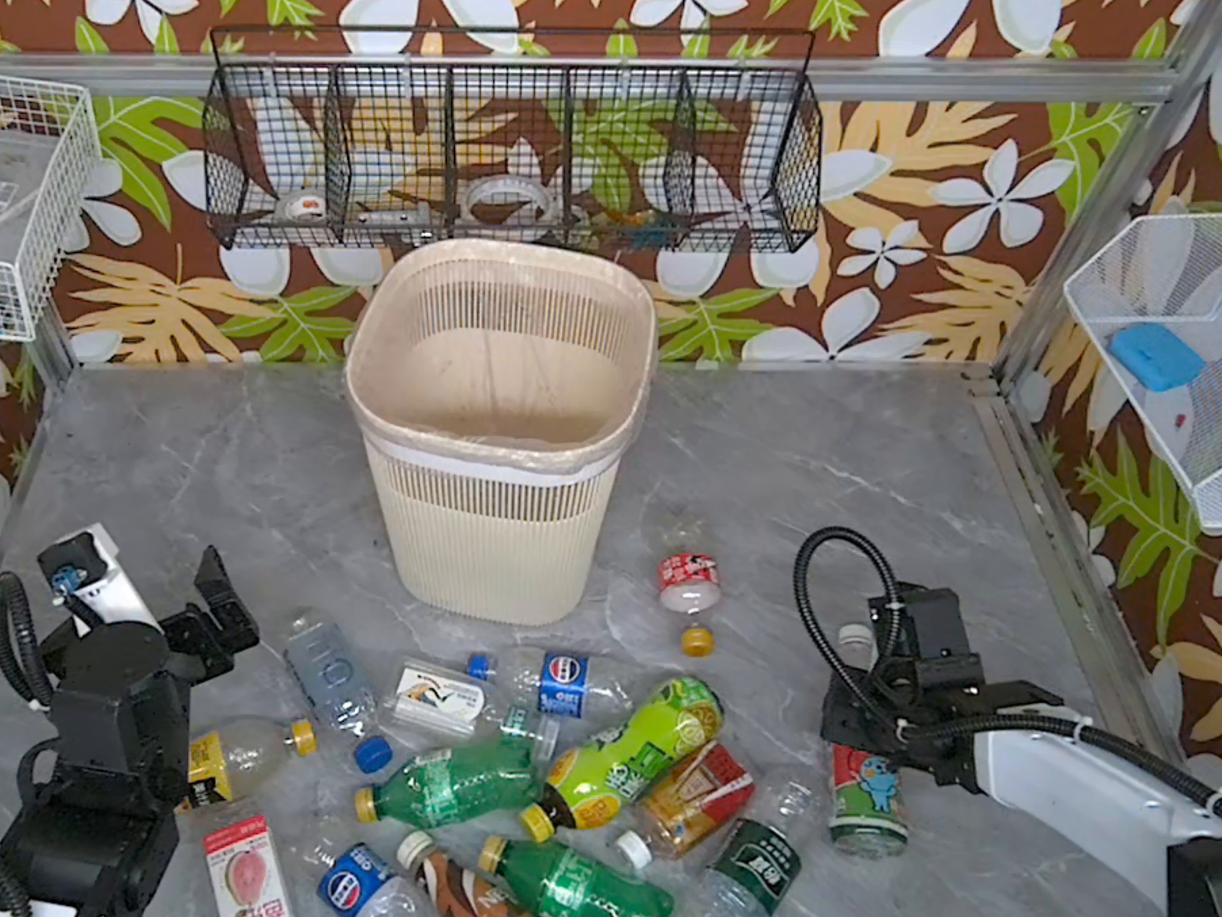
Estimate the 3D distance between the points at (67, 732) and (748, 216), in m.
0.865
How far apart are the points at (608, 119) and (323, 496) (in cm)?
49.5
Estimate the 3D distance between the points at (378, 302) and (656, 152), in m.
0.335
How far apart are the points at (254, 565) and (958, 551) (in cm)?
75.6
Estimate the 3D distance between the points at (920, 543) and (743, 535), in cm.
18.9
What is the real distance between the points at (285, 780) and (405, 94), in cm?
64.9
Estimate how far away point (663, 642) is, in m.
0.987
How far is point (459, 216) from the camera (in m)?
0.969
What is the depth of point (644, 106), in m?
0.953
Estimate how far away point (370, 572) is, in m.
1.045
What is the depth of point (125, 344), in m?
1.242
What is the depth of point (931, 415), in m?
1.185
